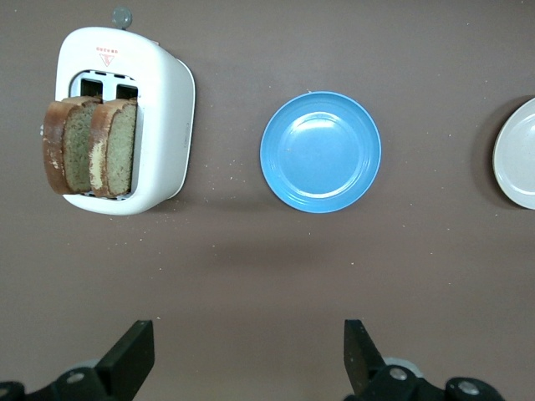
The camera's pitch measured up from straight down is 11°.
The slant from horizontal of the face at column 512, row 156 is 8°.
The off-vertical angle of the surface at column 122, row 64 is 85°.
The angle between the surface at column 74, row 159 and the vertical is 1°.
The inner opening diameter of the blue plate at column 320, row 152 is 19 cm.
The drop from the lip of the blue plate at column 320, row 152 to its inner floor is 2 cm.
